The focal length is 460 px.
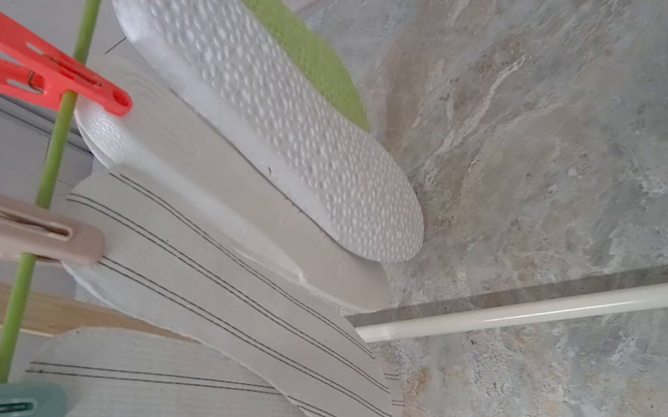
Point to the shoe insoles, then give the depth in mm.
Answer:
(241,319), 239 mm

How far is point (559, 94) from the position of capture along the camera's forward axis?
1.153ft

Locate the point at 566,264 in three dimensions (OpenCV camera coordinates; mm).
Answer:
(162, 36, 304)

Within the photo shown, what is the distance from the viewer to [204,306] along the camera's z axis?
0.221 metres

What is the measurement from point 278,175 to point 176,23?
7.9 centimetres

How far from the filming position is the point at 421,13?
1.526 ft

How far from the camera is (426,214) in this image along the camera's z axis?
38.7cm

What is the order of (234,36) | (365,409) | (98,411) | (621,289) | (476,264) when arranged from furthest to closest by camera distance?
(476,264) > (365,409) > (621,289) > (234,36) > (98,411)

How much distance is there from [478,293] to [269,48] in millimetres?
211

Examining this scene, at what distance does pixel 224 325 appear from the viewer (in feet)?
0.754

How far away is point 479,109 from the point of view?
0.390m

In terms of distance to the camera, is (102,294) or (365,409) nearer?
(102,294)

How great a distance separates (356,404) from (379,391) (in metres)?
0.032

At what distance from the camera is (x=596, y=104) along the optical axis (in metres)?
0.331

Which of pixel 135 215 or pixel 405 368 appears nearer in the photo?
pixel 135 215

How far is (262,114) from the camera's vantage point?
0.807 ft

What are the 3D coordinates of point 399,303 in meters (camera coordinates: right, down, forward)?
(0.055, 0.076, 0.373)

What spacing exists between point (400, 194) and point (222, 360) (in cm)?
17.3
